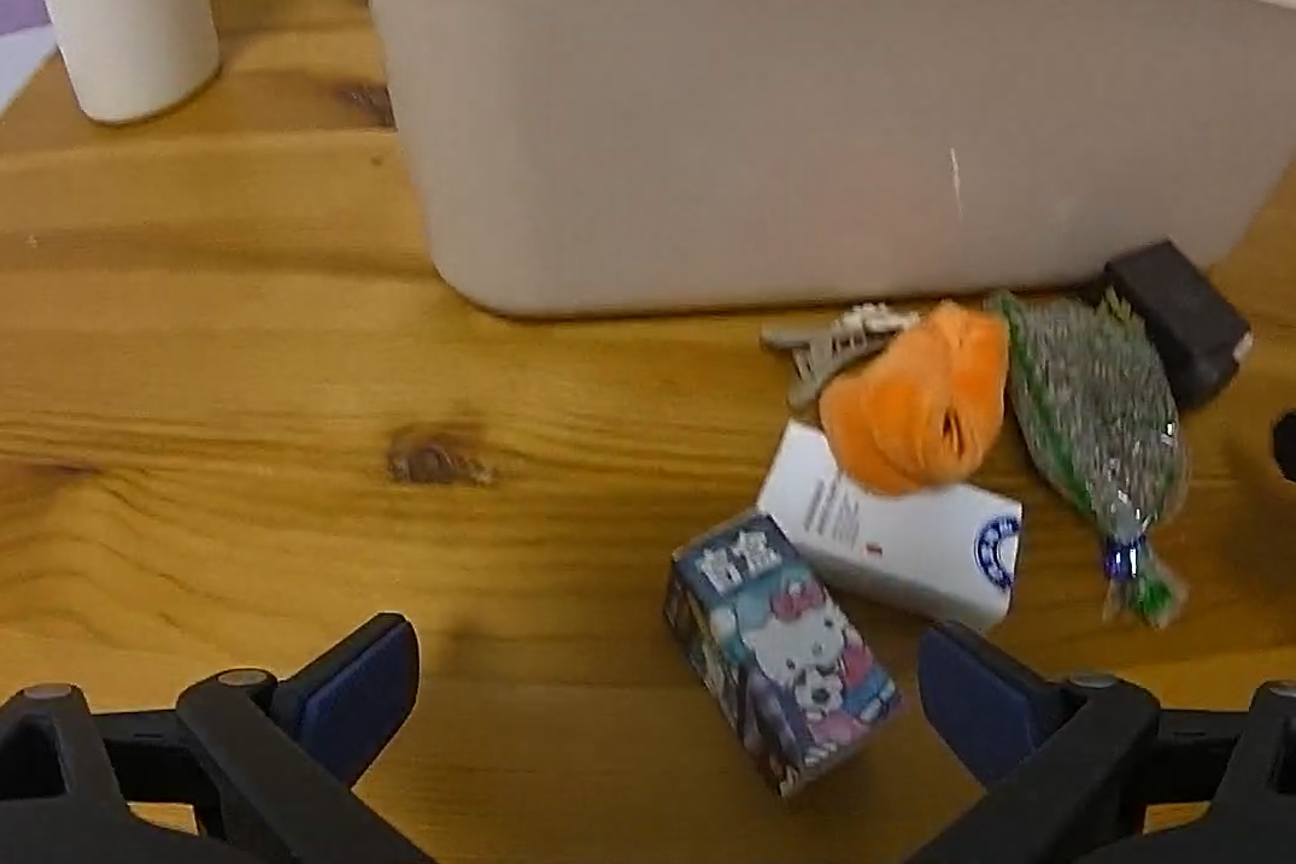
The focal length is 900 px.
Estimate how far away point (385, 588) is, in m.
0.189
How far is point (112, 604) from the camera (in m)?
0.178
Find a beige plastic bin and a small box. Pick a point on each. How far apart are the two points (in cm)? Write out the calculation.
Beige plastic bin: pixel (720, 27), depth ≈ 16.1 cm
Small box: pixel (787, 669), depth ≈ 16.1 cm
Difference across the image ≈ 12.2 cm
Depth difference = 16.1 − 16.1 = 0.0 cm
Total distance = √(difference across the image² + depth difference²) = √(12.2² + 0.0²) = 12.2 cm
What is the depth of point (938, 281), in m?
0.239
